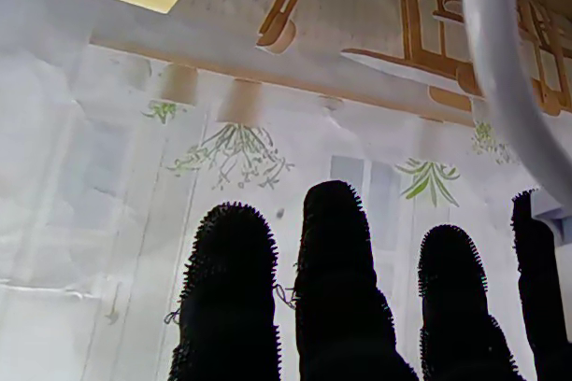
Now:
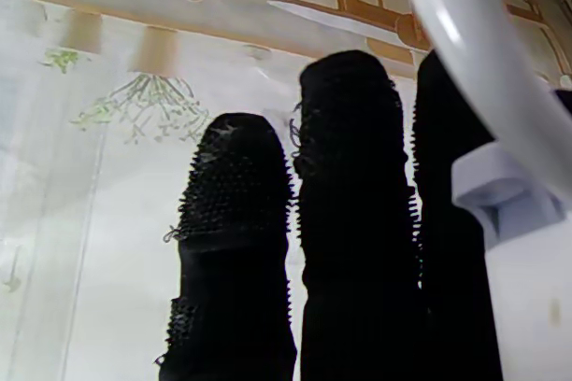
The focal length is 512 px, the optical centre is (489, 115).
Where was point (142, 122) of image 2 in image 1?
[228, 169]
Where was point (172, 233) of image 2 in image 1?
hidden
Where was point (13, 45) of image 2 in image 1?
[122, 98]
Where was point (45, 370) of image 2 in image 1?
out of view
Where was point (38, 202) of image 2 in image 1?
[137, 242]
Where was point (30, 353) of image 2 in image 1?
out of view
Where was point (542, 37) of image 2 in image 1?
out of view
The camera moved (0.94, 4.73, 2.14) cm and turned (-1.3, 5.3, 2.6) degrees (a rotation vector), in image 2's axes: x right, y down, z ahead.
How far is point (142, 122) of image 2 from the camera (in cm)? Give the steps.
In image 1: (228, 169)
Lens distortion: small
With the camera's turn undone = (228, 169) rotated by (1.3, -5.3, -2.6) degrees = (169, 173)
Parallax in y = 173 - 122 = 51 px
Pixels from centre = 173 - 115 = 58 px
Depth = (focal length * move down - pixels from centre * move ahead) / parallax = (512 * 4.73 - 58 * 2.14) / 51 = (2421.76 - 124.12) / 51 = 2297.64 / 51 = 45.1 cm
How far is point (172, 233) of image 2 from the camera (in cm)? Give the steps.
In image 1: hidden, so can't triangulate
Estimated depth: about 43.1 cm
